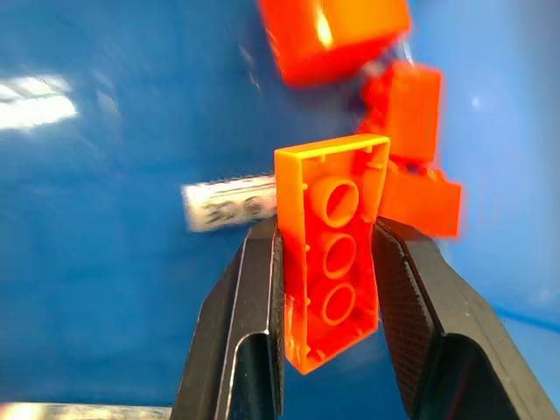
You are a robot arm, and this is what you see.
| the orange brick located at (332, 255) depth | 9.4 cm. |
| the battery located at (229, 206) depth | 12.2 cm. |
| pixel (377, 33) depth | 9.7 cm. |
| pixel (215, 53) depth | 13.0 cm. |
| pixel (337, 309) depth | 9.8 cm. |
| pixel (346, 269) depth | 9.3 cm. |
